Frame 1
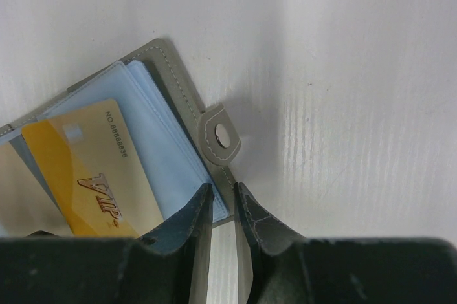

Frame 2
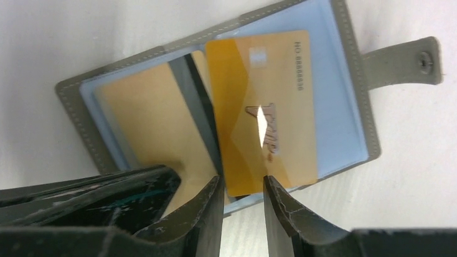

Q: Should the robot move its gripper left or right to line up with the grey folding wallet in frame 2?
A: right
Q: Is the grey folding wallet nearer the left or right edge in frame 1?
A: left
